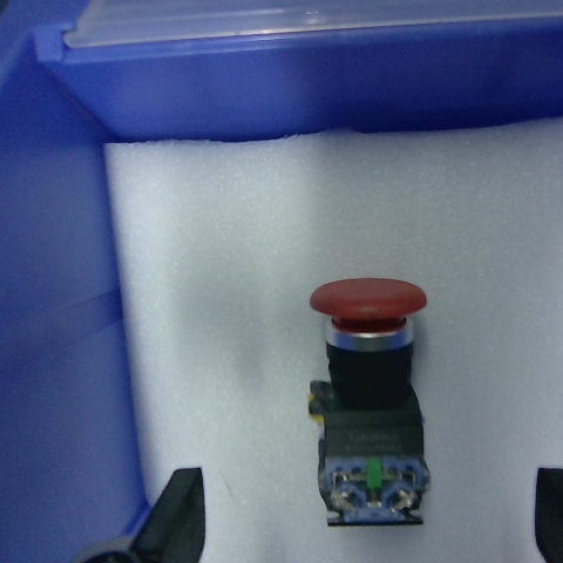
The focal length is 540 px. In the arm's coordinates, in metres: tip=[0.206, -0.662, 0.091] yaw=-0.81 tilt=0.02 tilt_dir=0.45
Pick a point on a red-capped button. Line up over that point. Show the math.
Red-capped button: pixel (368, 393)
Where the gripper would land: (371, 455)
Error right in the image ≈ 0.000 m
Error up in the image ≈ 0.020 m
Image right, in the arm's axes = (cos(yaw), sin(yaw)) = (cos(-0.81), sin(-0.81)) = (0.689, -0.724)
Image up, in the arm's axes = (-sin(yaw), cos(yaw)) = (0.724, 0.689)
Move = error right × image right + error up × image up = 0.000 × (0.689, -0.724) + 0.020 × (0.724, 0.689) = (0.014, 0.014) m
Goal = tip + move = (0.206, -0.662) + (0.014, 0.014) = (0.220, -0.648) m
Distance to move = √(0.014² + 0.014²) = 0.01980 m
Lined up to begin with (within 0.02 m)? 0.01980 < 0.02, so yes
